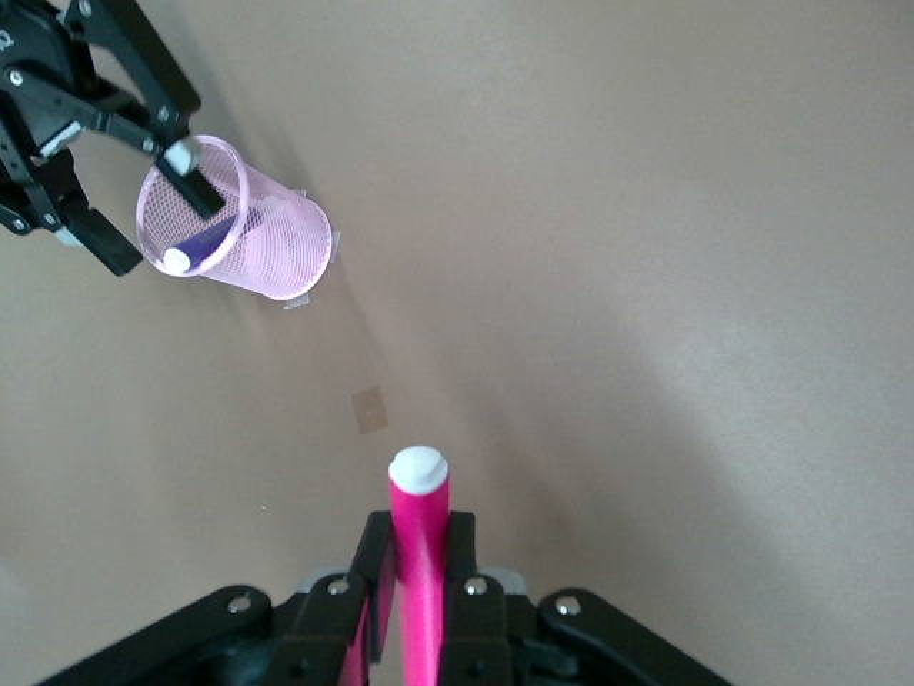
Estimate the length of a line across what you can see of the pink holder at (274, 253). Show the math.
Real size: about 7.5 cm
Opposite edges: (200, 275), (267, 177)
Size in the image = sqrt((267 - 200)^2 + (275 - 177)^2) = 119 px
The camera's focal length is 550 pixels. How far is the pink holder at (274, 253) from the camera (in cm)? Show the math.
Depth = focal length * real size / size in the image = 550 * 7.5 / 119 = 34.7 cm
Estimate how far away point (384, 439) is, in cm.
38.1
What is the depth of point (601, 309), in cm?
34.0
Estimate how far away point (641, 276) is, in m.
0.33
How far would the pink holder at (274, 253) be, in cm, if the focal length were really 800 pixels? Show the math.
Depth = focal length * real size / size in the image = 800 * 7.5 / 119 = 50.4 cm
